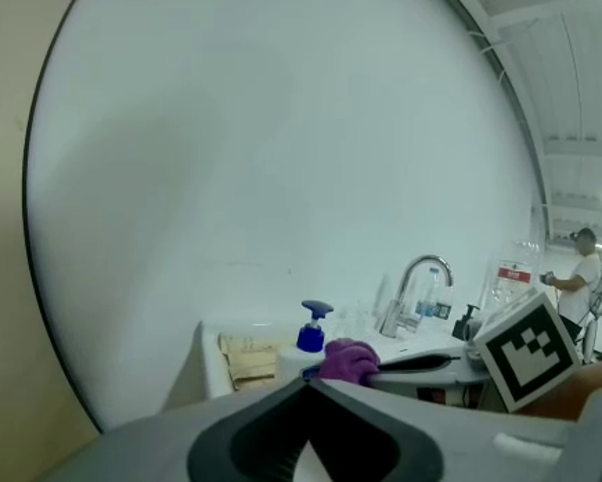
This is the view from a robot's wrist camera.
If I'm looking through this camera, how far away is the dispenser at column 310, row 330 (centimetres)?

That's 21.9 cm.

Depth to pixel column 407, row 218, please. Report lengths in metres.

Somewhere near 0.625 m.

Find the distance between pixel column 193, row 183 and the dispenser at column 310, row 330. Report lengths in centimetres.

~32.9 cm

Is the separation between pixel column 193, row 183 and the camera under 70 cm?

Yes

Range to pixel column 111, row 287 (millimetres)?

Roughly 297 mm from the viewpoint.

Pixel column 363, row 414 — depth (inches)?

Approximately 2.3 in.

